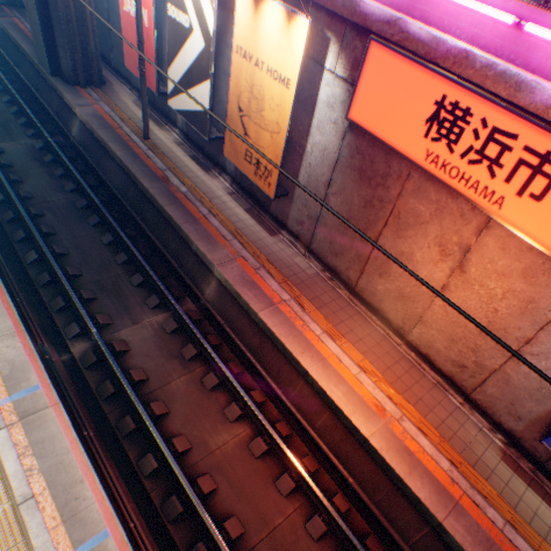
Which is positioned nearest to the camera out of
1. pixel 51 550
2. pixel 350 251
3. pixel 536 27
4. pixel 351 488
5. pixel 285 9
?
pixel 51 550

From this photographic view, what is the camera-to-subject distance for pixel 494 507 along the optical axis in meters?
6.83

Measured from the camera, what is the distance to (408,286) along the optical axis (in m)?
8.90

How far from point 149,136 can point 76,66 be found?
199 inches

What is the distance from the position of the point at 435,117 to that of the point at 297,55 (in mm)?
3577

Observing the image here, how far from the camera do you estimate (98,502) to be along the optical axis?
603 cm

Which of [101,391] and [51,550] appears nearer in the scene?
[51,550]

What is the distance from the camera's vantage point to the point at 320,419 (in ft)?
28.0

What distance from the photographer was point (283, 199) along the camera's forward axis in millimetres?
11763

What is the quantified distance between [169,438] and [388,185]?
7500mm

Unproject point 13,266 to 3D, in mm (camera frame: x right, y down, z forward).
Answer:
(-7067, -173, 10901)

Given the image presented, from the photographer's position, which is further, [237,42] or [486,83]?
[237,42]

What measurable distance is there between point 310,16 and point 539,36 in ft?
16.3

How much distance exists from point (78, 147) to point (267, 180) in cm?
894

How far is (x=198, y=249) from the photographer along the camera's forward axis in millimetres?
11146

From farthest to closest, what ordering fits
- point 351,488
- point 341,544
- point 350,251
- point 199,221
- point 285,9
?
point 199,221 → point 350,251 → point 285,9 → point 351,488 → point 341,544

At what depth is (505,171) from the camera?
250 inches

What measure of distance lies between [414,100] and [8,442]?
31.4 ft

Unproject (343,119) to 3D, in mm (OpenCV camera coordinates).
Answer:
(1666, -3685, 9045)

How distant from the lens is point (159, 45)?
48.6 ft

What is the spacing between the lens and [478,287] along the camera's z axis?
7487 mm

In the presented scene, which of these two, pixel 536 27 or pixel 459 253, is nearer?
pixel 536 27

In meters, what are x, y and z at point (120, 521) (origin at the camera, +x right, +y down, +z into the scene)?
(-2.44, 3.92, 5.88)
